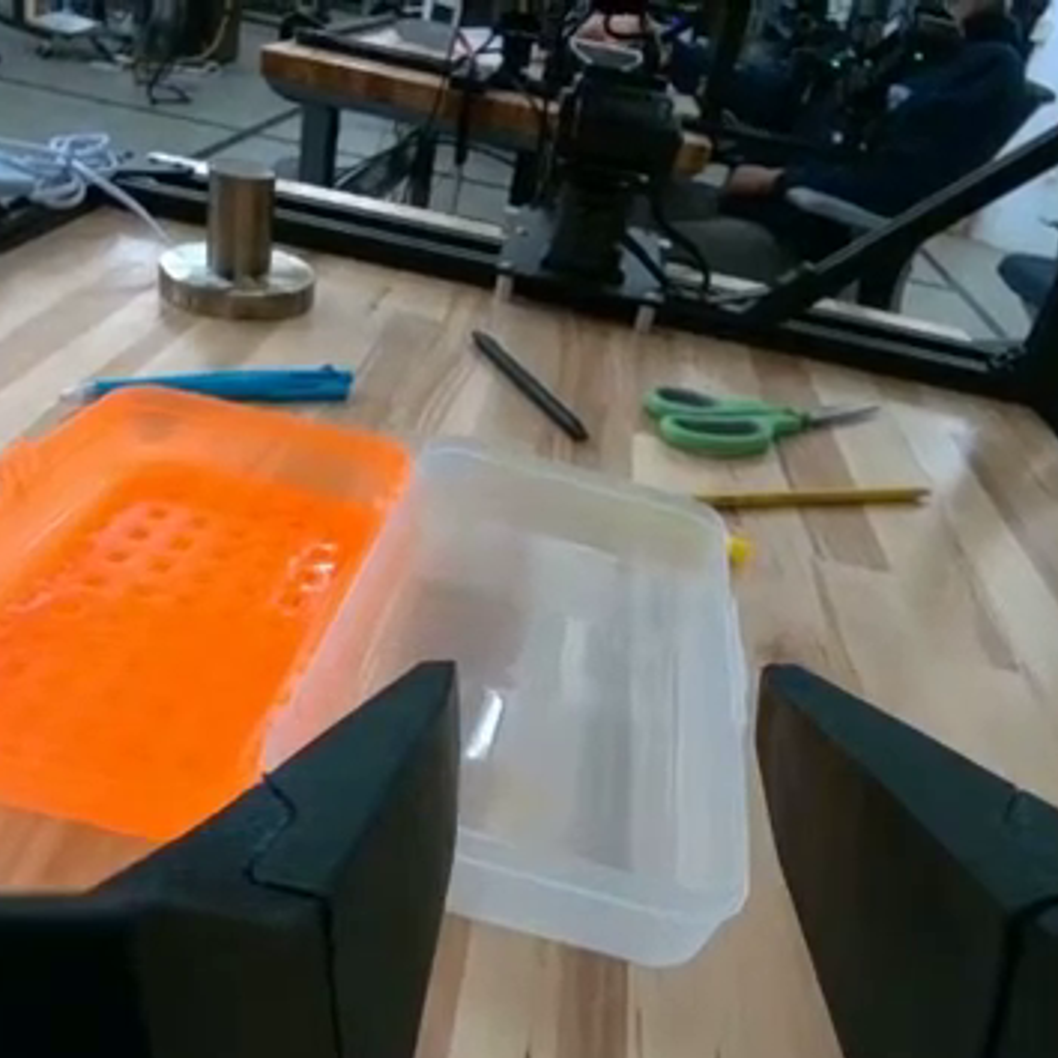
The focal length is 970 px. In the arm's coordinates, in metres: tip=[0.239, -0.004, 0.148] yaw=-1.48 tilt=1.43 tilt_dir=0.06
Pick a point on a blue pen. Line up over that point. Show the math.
Blue pen: pixel (312, 384)
Spot straight below the gripper: below the picture
Offset right in the picture ~ -0.110 m
Offset up in the picture ~ 0.406 m
Picture right, in the arm's axes = (cos(yaw), sin(yaw)) = (cos(-1.48), sin(-1.48)) = (0.091, -0.996)
Picture up, in the arm's axes = (-sin(yaw), cos(yaw)) = (0.996, 0.091)
Move = offset right * picture right + offset up * picture up = -0.110 * (0.091, -0.996) + 0.406 * (0.996, 0.091) = (0.394, 0.147) m
Target = tip + move = (0.239, -0.004) + (0.394, 0.147) = (0.633, 0.143) m
Length of the move = sqrt(0.394**2 + 0.147**2) = 0.421 m
Lined up already (within 0.02 m)? 0.421 >= 0.02, so no
